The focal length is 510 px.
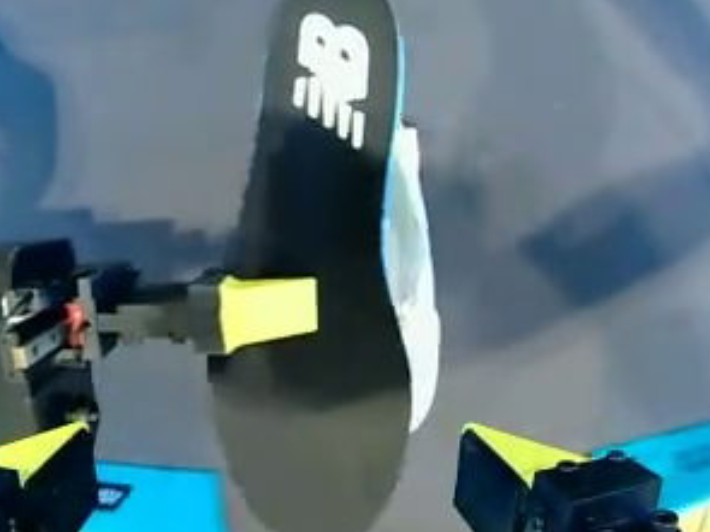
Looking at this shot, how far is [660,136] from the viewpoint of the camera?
0.457m

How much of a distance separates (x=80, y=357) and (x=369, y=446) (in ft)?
0.418

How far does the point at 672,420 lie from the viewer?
1.620ft

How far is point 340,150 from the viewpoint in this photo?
20.1 cm

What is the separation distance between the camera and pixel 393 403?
0.689 ft

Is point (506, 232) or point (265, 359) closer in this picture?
point (265, 359)

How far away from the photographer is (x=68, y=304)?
0.175 metres

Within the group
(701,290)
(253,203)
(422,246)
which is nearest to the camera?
(253,203)

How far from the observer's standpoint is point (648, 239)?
1.541 feet

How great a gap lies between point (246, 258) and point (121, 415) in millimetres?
386

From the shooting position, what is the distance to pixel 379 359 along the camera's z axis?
8.18 inches

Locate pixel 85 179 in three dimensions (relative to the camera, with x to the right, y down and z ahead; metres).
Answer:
(-0.269, -0.086, 0.455)

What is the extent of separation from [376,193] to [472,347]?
31.8 cm

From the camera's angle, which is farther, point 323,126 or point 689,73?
point 689,73

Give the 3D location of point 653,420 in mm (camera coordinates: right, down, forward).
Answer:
(347, 176, 493)

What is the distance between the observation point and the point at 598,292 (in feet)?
1.559

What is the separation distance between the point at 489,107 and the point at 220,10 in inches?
10.81

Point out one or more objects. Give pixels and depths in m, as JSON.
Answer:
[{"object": "insole", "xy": [323, 253], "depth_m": 0.202}, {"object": "shoe", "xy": [419, 280], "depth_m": 0.368}]
